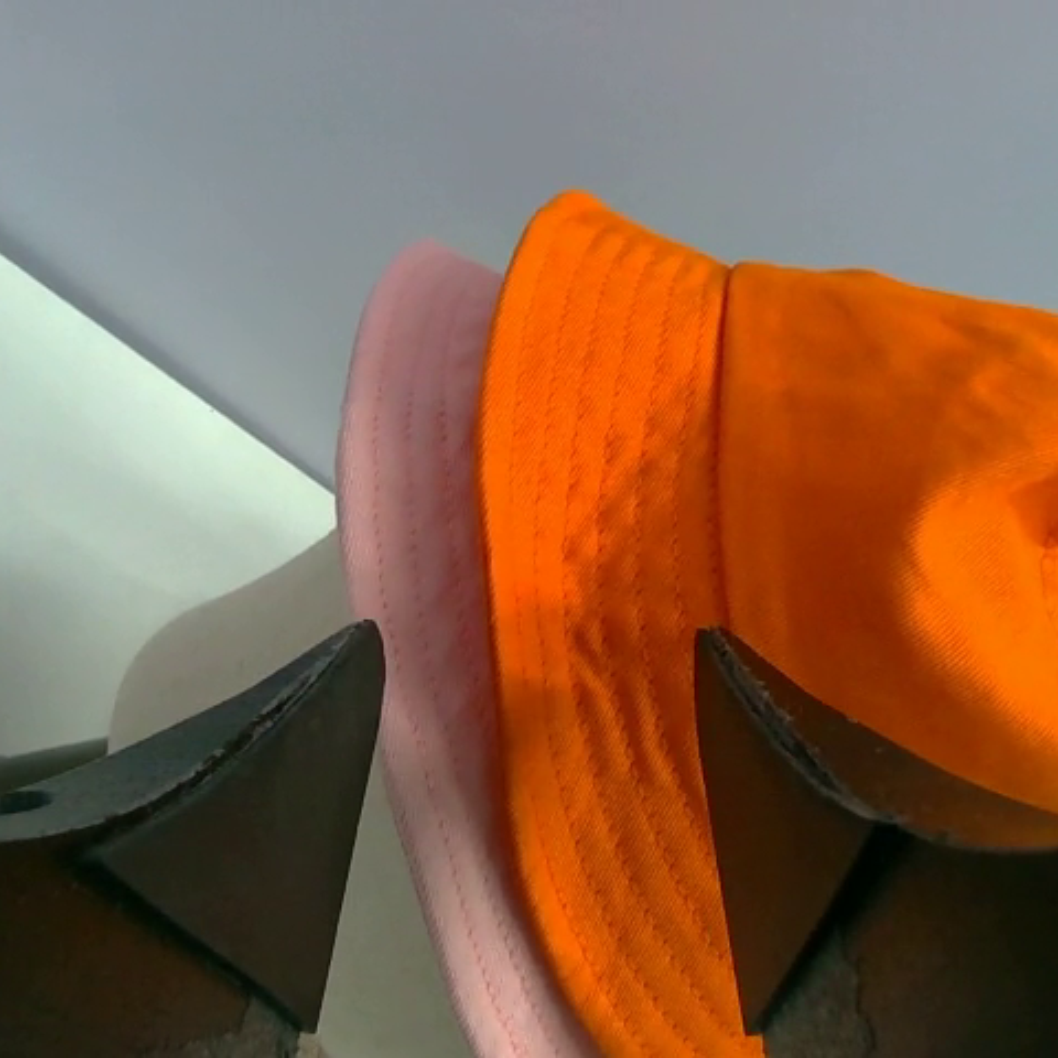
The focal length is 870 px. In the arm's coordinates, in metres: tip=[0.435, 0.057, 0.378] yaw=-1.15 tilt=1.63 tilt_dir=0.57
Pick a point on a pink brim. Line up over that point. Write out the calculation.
Pink brim: at (406, 494)
Going straight down, the gripper lands at: (504, 648)
Offset right in the image: about -0.023 m
Offset up in the image: about 0.021 m
Image right, in the arm's axes = (cos(yaw), sin(yaw)) = (cos(-1.15), sin(-1.15)) = (0.408, -0.913)
Image up, in the arm's axes = (-sin(yaw), cos(yaw)) = (0.913, 0.408)
Move = offset right * image right + offset up * image up = -0.023 * (0.408, -0.913) + 0.021 * (0.913, 0.408) = (0.010, 0.030) m
New position = tip + move = (0.435, 0.057) + (0.010, 0.030) = (0.445, 0.087) m
Distance to move = sqrt(0.010^2 + 0.030^2) = 0.032 m
Lined up before the move (within 0.02 m)? 0.032 >= 0.02, so no
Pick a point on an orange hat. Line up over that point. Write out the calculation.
Orange hat: at (920, 490)
Going straight down, the gripper lands at: (504, 648)
Offset right in the image: about 0.015 m
Offset up in the image: about 0.026 m
Image right, in the arm's axes = (cos(yaw), sin(yaw)) = (cos(-1.15), sin(-1.15)) = (0.408, -0.913)
Image up, in the arm's axes = (-sin(yaw), cos(yaw)) = (0.913, 0.408)
Move = offset right * image right + offset up * image up = 0.015 * (0.408, -0.913) + 0.026 * (0.913, 0.408) = (0.030, -0.003) m
New position = tip + move = (0.435, 0.057) + (0.030, -0.003) = (0.465, 0.054) m
Distance to move = sqrt(0.030^2 + (-0.003)^2) = 0.030 m
Lined up before the move (within 0.02 m)? 0.030 >= 0.02, so no
